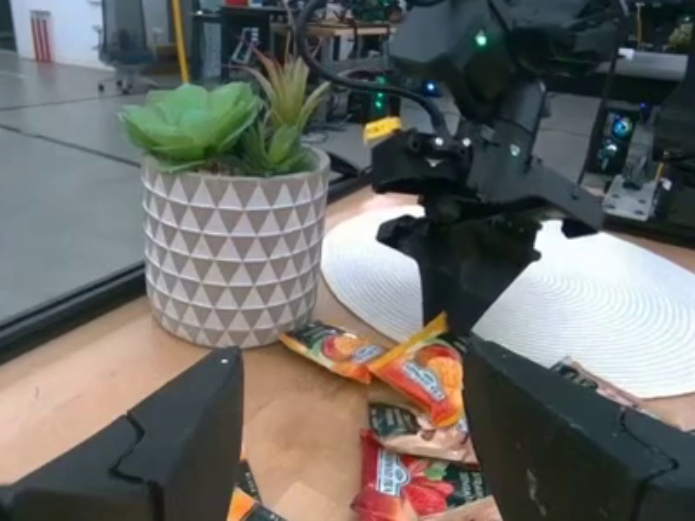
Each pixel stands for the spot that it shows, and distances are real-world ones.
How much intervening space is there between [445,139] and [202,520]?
32.8 cm

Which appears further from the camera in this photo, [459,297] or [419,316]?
[419,316]

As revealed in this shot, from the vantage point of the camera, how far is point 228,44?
14.130 ft

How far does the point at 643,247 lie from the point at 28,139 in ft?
13.178

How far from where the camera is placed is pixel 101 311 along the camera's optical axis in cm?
41.0

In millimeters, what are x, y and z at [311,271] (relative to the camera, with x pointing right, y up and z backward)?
(-27, -8, -409)

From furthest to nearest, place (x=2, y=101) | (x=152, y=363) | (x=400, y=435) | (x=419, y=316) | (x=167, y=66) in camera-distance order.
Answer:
(x=167, y=66) → (x=2, y=101) → (x=419, y=316) → (x=152, y=363) → (x=400, y=435)

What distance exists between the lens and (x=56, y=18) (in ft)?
17.789

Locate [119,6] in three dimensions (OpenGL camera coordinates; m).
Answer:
(-2.177, 2.426, -5.166)

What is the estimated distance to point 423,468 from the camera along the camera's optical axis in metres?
0.299

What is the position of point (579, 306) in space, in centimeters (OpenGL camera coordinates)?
(19.7, -3.9, -50.0)

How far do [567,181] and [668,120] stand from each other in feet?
1.291

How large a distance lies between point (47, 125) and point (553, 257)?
4372mm

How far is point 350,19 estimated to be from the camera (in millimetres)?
4653

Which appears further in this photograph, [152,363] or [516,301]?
[516,301]

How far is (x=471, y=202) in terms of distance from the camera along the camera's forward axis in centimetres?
38.2

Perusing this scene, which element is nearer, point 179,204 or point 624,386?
point 179,204

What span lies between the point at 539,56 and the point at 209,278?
0.269m

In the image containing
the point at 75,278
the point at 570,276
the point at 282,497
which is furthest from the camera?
the point at 75,278

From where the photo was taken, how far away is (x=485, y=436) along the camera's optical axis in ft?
0.316

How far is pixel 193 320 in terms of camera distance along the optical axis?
0.383 meters

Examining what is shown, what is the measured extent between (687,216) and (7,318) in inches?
27.29

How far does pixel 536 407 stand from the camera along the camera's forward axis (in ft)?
0.263
